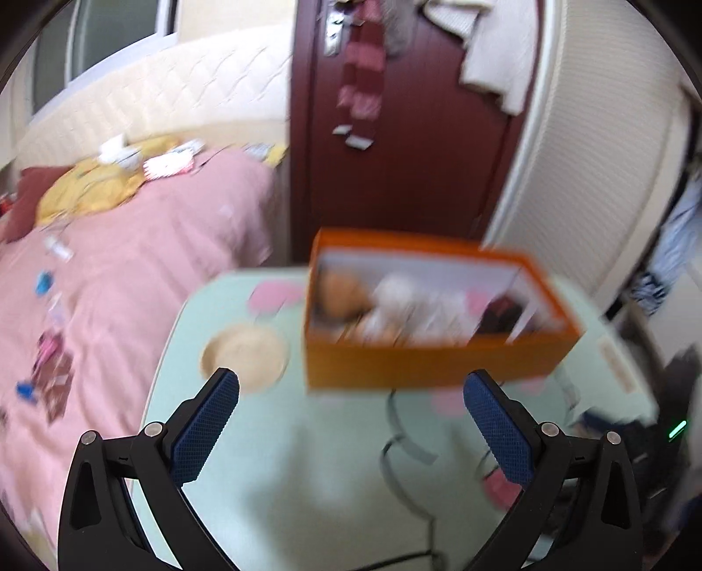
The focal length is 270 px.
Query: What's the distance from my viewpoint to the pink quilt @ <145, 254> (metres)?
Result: 0.361
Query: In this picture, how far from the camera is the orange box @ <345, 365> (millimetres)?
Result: 172
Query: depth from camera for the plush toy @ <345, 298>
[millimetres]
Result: 238
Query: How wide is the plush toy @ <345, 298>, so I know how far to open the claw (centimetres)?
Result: 4.5
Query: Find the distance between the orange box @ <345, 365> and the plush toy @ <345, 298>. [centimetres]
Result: 7.9
